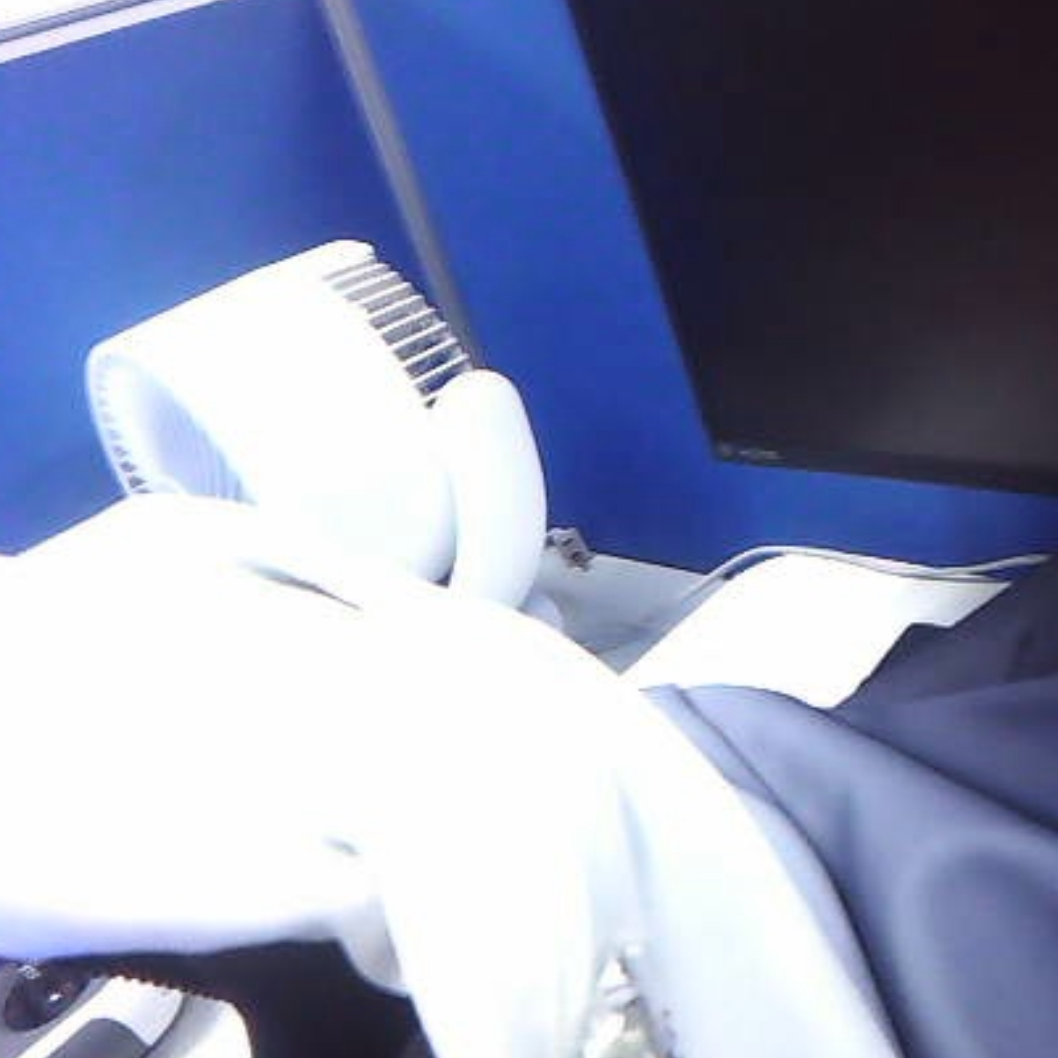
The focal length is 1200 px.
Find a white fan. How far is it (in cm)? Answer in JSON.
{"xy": [312, 394], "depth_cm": 62.7}
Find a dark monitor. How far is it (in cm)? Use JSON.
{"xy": [1040, 186], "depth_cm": 37.8}
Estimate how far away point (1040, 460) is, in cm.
43.7
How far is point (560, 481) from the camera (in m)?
1.037
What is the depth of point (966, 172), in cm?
39.1
